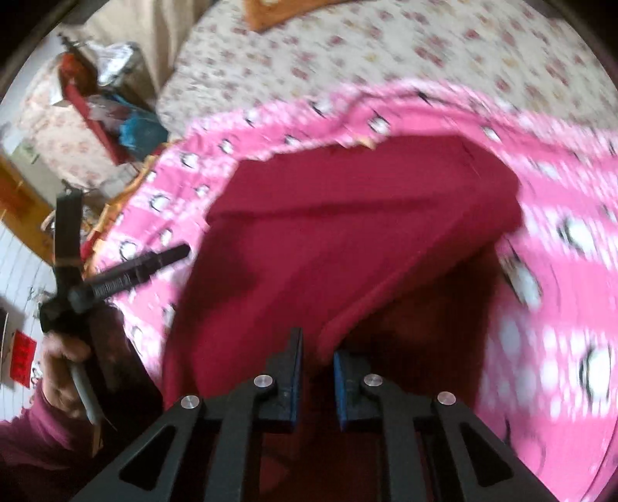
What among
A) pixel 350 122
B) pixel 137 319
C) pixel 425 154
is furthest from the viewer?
pixel 350 122

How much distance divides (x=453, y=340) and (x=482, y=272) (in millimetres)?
59

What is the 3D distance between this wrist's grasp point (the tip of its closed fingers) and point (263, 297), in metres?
0.10

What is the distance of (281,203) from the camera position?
0.882ft

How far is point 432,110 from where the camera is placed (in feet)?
0.89

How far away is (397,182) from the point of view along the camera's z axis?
0.22m

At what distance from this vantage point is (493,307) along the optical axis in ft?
0.43

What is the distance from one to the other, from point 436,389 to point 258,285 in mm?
175

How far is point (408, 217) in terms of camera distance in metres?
0.20

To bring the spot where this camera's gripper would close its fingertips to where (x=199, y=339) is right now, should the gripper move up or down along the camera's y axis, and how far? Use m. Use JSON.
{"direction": "down", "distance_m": 0.030}

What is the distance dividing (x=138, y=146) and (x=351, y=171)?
1052 mm

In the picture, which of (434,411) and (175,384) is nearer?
(434,411)

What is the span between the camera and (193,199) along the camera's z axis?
0.49m

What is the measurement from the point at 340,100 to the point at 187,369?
0.44 metres

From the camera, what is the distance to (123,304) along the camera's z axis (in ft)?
1.21

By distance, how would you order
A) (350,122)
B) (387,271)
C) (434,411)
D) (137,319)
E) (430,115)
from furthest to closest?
(350,122)
(137,319)
(430,115)
(387,271)
(434,411)

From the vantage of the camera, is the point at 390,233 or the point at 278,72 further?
the point at 278,72

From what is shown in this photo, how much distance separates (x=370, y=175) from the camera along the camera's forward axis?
245 mm

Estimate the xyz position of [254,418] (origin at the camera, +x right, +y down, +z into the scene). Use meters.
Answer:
(-0.017, 0.042, 0.059)

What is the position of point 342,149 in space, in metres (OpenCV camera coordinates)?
(0.050, -0.201, 0.346)

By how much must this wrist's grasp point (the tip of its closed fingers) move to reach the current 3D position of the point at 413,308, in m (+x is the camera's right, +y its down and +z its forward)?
(0.069, -0.013, 0.023)

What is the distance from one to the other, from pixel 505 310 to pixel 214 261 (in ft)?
0.95

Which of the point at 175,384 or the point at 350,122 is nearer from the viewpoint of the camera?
the point at 175,384

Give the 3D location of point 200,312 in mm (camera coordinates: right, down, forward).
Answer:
(-118, 41, 232)

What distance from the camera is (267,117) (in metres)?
0.42

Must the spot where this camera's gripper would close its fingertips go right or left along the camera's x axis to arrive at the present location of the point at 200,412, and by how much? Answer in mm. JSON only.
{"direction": "left", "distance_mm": 36}

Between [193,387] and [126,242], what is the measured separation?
42.1 cm
